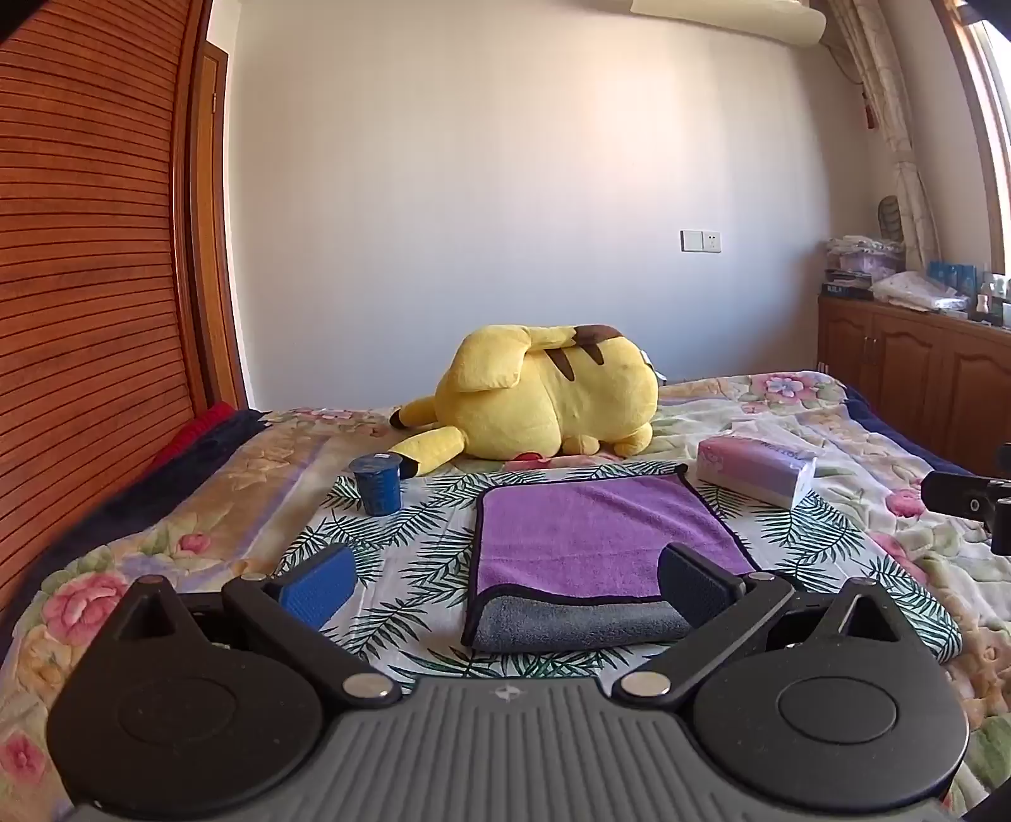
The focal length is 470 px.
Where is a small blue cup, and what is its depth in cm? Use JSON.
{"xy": [378, 484], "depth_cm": 54.9}
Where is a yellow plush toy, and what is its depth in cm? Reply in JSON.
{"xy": [538, 399], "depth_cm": 74.4}
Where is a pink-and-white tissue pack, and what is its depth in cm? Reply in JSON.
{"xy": [756, 472], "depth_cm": 53.0}
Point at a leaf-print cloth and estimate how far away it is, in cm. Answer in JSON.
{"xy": [401, 561], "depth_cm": 46.6}
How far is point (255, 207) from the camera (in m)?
1.528
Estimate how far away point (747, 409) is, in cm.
91.8
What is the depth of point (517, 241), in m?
1.604
